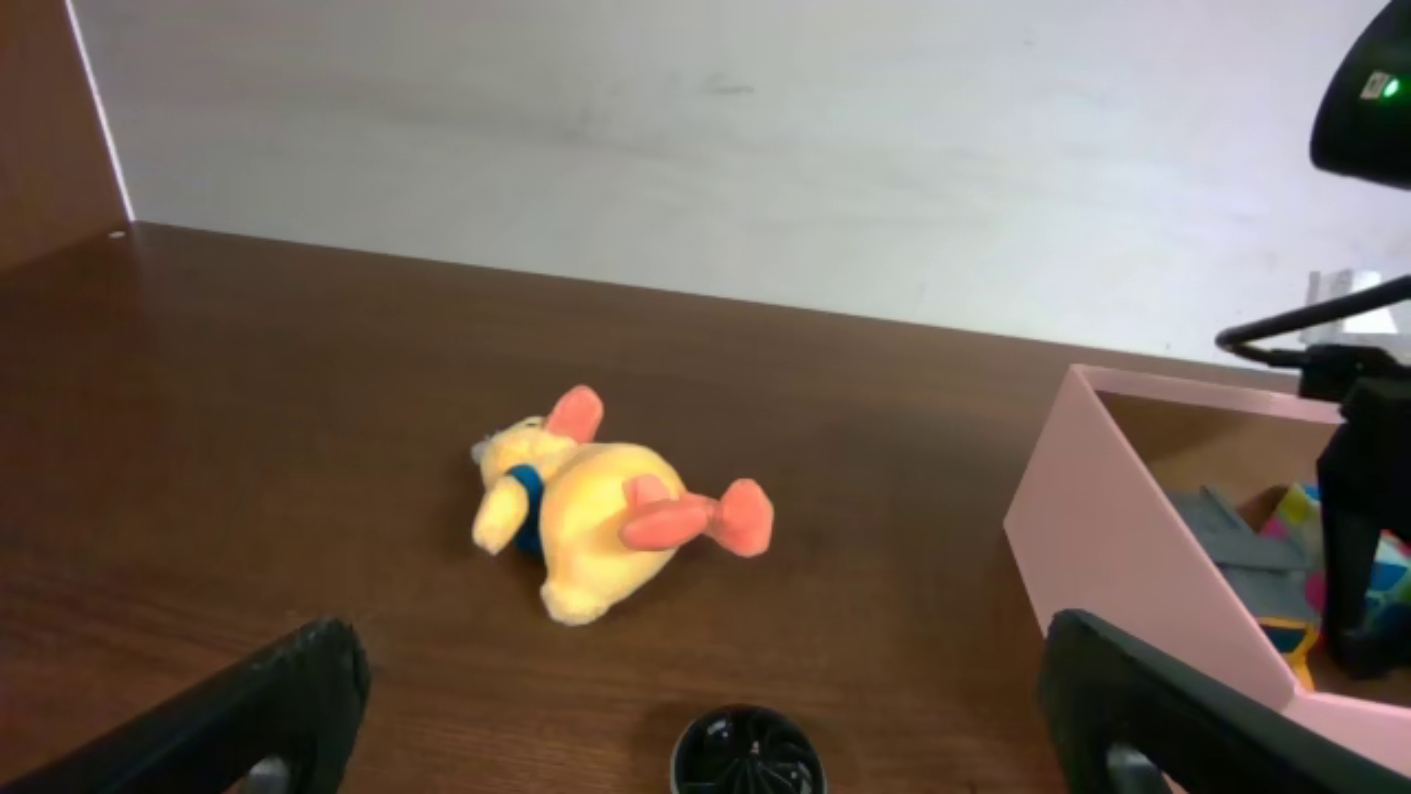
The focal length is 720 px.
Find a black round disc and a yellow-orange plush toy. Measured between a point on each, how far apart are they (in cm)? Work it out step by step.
Black round disc: pixel (741, 750), depth: about 24.2 cm
Yellow-orange plush toy: pixel (589, 503), depth: about 29.8 cm
Offset in the image plane: about 9.7 cm
Depth offset = 29.8 - 24.2 = 5.6 cm
Straight-line distance = sqrt(offset in the image plane^2 + depth offset^2) = sqrt(9.7^2 + 5.6^2) = 11.2 cm
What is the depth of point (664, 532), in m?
0.280
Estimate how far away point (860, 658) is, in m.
0.309
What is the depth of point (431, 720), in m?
0.263
